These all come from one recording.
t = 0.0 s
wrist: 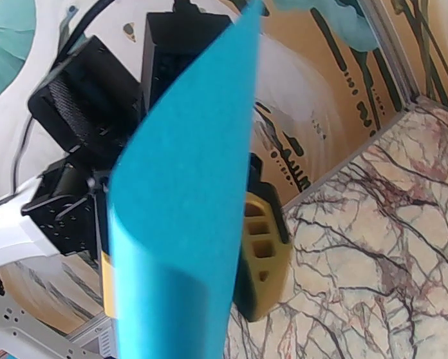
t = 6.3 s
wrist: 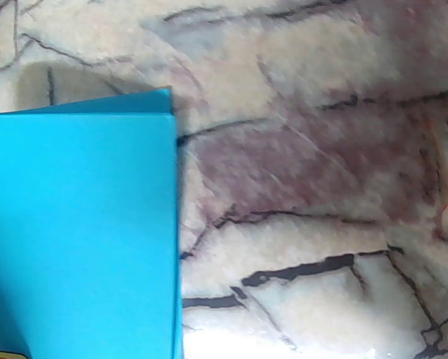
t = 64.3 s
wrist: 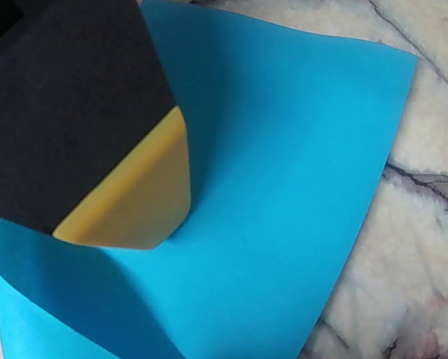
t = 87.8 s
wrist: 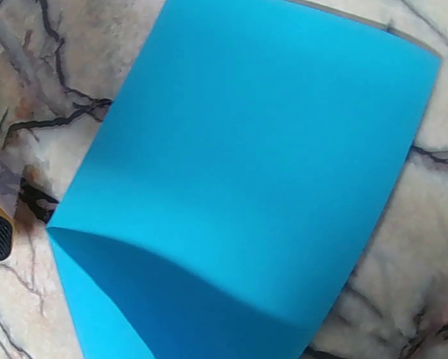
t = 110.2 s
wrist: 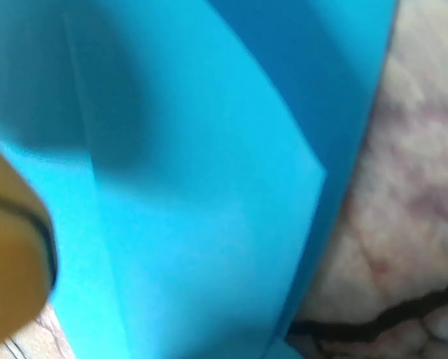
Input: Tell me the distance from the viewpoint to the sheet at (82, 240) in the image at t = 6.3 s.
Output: about 13.8 centimeters
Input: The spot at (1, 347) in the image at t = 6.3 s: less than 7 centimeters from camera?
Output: no
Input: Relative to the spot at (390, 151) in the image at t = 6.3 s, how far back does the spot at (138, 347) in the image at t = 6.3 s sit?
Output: about 3.7 centimeters
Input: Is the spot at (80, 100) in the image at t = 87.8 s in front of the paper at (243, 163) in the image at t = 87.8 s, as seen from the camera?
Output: no
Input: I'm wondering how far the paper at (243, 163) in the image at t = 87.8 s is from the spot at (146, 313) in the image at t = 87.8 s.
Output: about 5.6 centimeters
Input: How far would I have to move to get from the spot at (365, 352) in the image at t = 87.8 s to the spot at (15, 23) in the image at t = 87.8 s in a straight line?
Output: about 21.5 centimeters
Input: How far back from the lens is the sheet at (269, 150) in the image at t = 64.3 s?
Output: about 11.7 centimeters
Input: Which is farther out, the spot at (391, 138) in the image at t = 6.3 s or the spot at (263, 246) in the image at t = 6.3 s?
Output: the spot at (263, 246) in the image at t = 6.3 s
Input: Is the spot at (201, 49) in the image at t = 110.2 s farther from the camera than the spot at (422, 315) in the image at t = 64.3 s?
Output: no
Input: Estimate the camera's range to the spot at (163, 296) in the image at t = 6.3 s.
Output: about 13.9 centimeters
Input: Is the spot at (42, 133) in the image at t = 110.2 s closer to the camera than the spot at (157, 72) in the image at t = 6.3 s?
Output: yes
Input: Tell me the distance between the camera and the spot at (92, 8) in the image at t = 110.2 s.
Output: about 7.0 centimeters
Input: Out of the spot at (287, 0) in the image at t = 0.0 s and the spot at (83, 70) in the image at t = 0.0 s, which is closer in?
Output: the spot at (83, 70) in the image at t = 0.0 s
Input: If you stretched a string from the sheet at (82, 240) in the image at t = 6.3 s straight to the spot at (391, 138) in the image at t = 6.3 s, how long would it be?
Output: about 10.1 centimeters
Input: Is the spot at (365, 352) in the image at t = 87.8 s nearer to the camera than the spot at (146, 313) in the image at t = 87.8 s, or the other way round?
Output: the spot at (365, 352) in the image at t = 87.8 s
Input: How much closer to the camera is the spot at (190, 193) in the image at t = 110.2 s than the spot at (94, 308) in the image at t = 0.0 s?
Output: 83.5 centimeters
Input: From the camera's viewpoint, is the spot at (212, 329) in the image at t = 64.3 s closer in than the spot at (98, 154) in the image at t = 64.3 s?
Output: no
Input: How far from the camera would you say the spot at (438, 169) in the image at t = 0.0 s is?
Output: about 67.6 centimeters
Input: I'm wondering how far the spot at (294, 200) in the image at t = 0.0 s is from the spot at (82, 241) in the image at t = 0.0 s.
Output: about 57.4 centimeters
